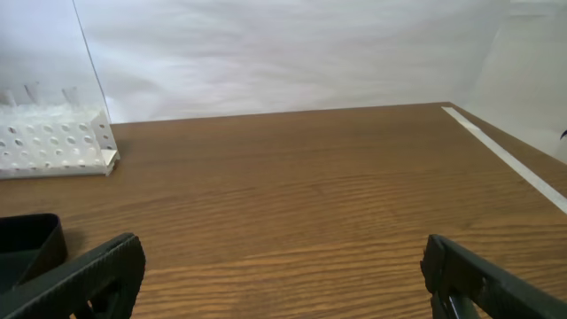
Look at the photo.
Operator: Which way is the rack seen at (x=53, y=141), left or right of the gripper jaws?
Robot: left
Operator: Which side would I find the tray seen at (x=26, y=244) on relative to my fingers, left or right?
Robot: left
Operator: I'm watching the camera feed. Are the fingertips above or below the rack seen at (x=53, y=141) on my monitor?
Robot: below
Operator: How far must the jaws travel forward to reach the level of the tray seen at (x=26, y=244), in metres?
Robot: 0.121
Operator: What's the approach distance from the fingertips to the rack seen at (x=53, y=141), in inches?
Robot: 10.2
